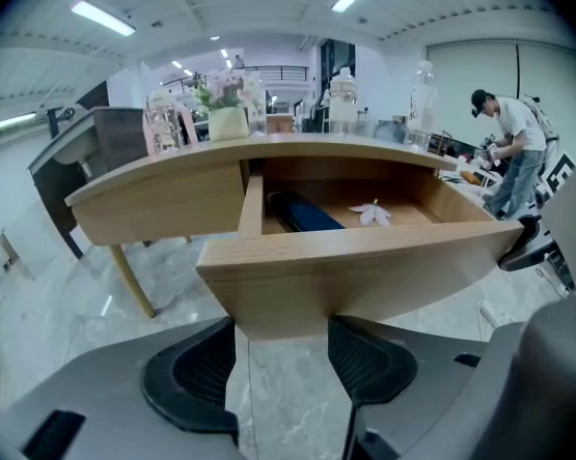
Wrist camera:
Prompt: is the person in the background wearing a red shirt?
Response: no, it's white

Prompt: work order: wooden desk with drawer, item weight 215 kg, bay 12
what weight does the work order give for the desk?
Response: 215 kg

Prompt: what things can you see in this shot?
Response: a wooden table with an open drawer, a potted plant, clear bottles, a person in a cap and black gripper fingers.

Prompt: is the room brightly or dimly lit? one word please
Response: brightly

Prompt: Is the spot at pixel (386, 135) nearer the camera than the spot at pixel (174, 188) is?
Response: No.

